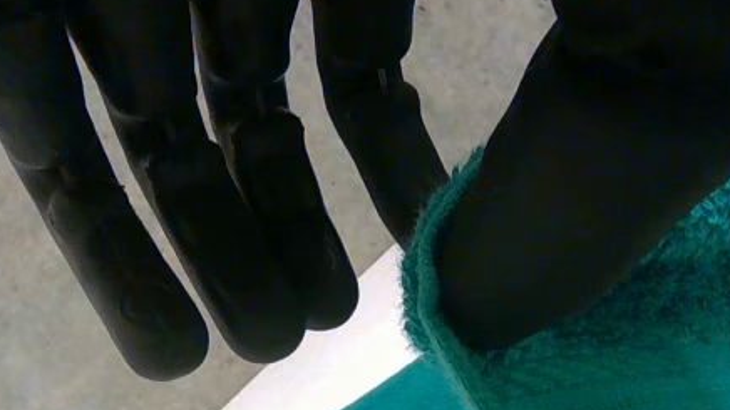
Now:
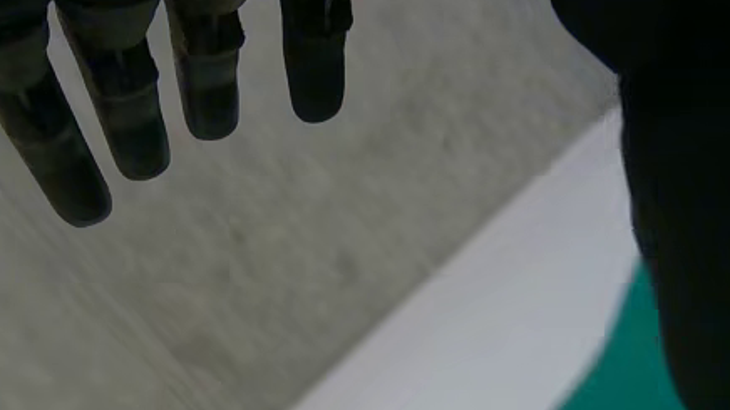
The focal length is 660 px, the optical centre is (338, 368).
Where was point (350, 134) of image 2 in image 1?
out of view
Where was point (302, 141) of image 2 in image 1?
out of view
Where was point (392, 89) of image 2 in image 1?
out of view
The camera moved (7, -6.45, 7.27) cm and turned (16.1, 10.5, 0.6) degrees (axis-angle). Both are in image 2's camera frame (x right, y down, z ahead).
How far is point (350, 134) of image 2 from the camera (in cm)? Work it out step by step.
Match in image 1: out of view, so can't triangulate
Depth ≈ 71.3 cm
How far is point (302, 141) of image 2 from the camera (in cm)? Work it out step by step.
Match in image 1: out of view, so can't triangulate
Depth ≈ 68.8 cm
